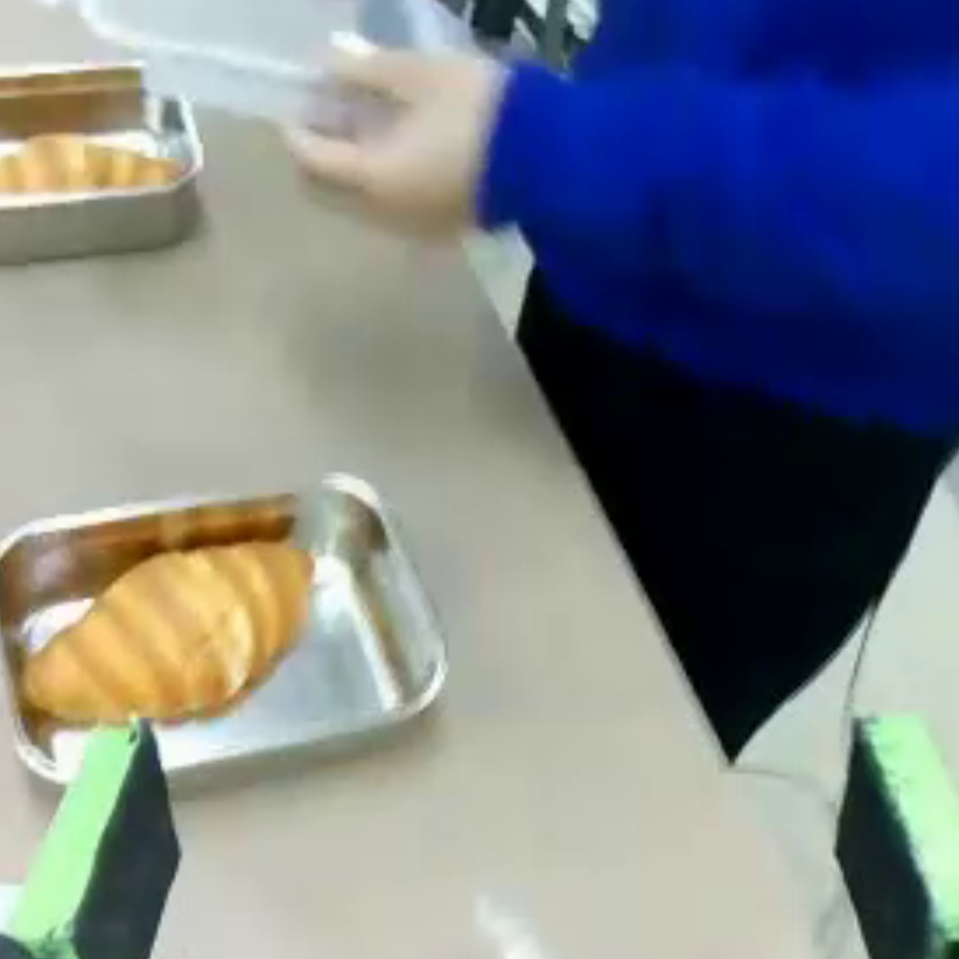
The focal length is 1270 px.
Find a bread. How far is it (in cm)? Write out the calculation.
Pixel: (183, 638)
Opposite edges: (32, 656), (302, 618)
Span in pixels = √((302 - 32)² + (656 - 618)²) = 273 px
Physical span ≈ 12.4 cm
Distance from the camera = focal length · physical span / span in pixels = 1270 · 12.4 / 273 = 57.7 cm
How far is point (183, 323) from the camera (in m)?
0.71
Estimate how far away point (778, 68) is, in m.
0.54
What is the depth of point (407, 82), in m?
0.55
